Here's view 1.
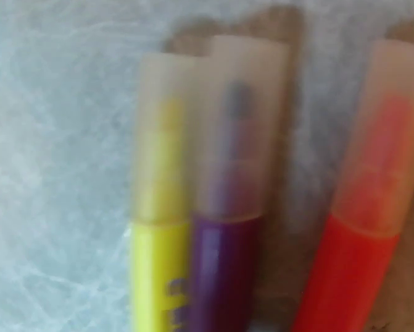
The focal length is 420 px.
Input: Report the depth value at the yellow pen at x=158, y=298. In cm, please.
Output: 9.3 centimeters
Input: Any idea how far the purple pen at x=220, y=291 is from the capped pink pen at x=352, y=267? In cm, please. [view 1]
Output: 2.9 centimeters
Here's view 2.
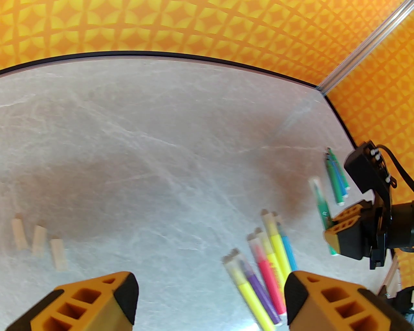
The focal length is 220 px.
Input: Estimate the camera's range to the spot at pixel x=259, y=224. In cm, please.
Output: 31.9 centimeters
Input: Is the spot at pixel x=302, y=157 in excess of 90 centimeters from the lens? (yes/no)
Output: no
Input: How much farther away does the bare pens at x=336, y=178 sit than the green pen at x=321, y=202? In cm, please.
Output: 18.0 centimeters
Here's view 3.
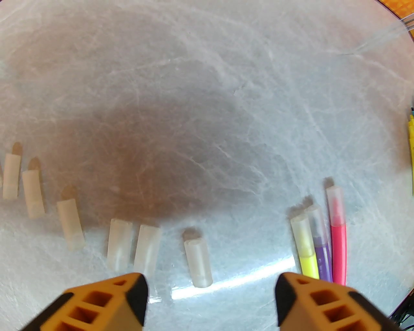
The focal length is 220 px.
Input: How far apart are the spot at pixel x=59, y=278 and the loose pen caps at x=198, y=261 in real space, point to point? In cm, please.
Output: 12.1 centimeters
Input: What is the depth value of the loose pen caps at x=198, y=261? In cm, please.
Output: 14.9 centimeters
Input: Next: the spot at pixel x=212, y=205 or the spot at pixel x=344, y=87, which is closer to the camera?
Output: the spot at pixel x=212, y=205
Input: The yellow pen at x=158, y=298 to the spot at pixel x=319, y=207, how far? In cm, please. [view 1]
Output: 4.2 centimeters
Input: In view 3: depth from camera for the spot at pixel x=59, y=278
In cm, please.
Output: 13.2 centimeters
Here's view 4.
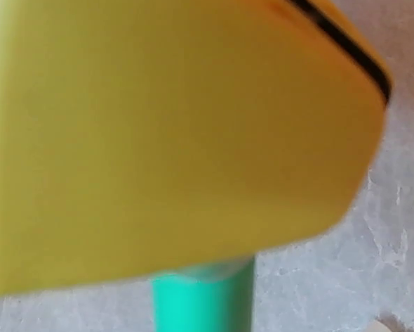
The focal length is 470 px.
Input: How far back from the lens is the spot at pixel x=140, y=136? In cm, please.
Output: 3.4 centimeters
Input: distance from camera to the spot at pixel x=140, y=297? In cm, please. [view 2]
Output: 20.9 centimeters
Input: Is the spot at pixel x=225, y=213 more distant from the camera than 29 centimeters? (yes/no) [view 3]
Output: no
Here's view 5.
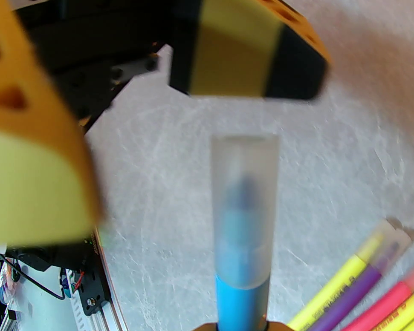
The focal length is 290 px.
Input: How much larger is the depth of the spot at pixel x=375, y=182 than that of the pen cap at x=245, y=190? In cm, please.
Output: 14.8 centimeters
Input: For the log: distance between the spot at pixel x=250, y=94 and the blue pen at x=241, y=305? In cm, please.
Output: 7.0 centimeters
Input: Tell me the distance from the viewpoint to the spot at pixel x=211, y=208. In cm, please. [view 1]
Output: 8.6 centimeters
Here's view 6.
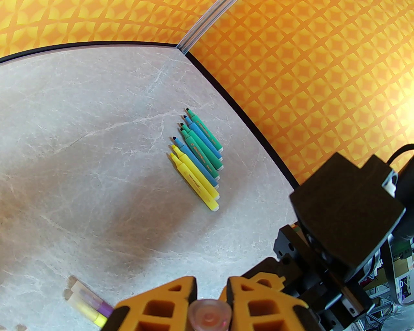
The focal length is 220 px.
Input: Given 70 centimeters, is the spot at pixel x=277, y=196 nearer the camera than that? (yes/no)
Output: yes
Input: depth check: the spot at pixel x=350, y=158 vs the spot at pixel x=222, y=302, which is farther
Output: the spot at pixel x=350, y=158
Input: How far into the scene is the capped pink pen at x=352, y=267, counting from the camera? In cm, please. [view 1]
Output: 7.6 centimeters
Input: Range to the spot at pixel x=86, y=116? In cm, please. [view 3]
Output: 13.9 centimeters
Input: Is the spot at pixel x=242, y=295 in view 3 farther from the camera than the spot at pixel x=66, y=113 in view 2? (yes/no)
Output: no
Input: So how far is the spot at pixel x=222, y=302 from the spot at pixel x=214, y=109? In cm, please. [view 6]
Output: 54.1 centimeters
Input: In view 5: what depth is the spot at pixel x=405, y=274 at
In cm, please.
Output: 16.5 centimeters
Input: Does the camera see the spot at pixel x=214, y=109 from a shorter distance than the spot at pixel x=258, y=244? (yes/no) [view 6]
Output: no
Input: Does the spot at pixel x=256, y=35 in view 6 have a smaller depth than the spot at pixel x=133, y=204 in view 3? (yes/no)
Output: no
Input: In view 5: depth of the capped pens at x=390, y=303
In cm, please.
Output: 15.4 centimeters
